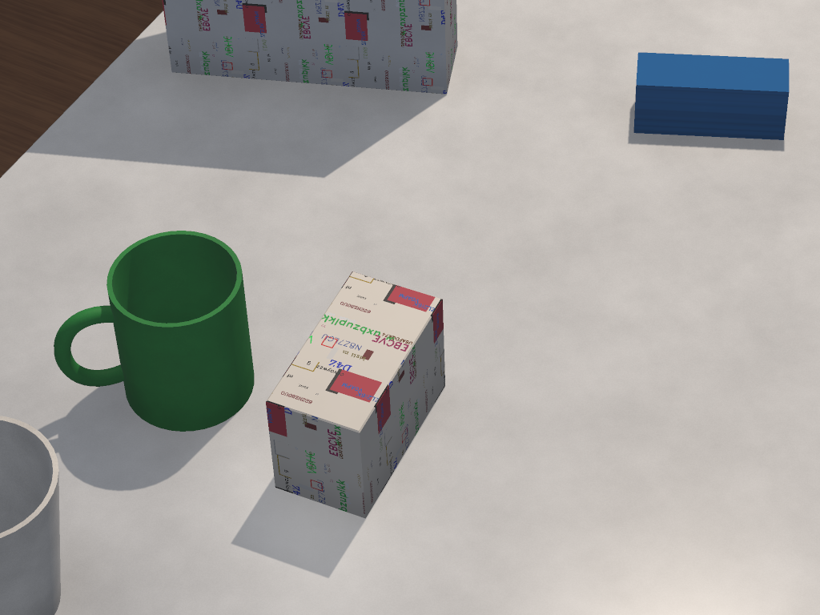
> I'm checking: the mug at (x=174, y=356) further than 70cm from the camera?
yes
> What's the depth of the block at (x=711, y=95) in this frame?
154cm
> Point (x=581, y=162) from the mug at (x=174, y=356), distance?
34cm
